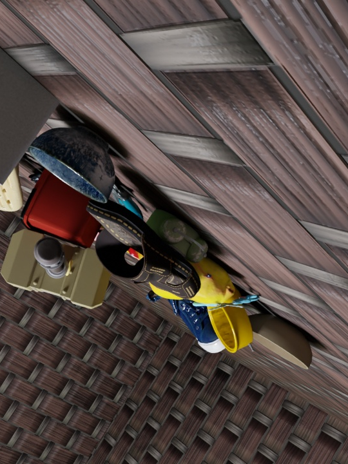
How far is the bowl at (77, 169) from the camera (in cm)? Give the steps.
Edge pixels: (36, 137), (112, 188)
Real span across the view ~ 11.1 cm
Apparent span = sqrt((112 - 36)**2 + (188 - 137)**2) = 92 px
Focal length ~ 590 px
Distance from the camera = focal length * real span / apparent span = 590 * 11.1 / 92 = 71.2 cm
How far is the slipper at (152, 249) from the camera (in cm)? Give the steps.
Edge pixels: (87, 204), (190, 299)
Real span across the view ~ 20.1 cm
Apparent span = sqrt((190 - 87)**2 + (299 - 204)**2) = 140 px
Distance from the camera = focal length * real span / apparent span = 590 * 20.1 / 140 = 84.7 cm
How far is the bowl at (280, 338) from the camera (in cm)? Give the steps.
Edge pixels: (249, 318), (312, 356)
Real span across the view ~ 14.3 cm
Apparent span = sqrt((312 - 249)**2 + (356 - 318)**2) = 74 px
Distance from the camera = focal length * real span / apparent span = 590 * 14.3 / 74 = 114.0 cm
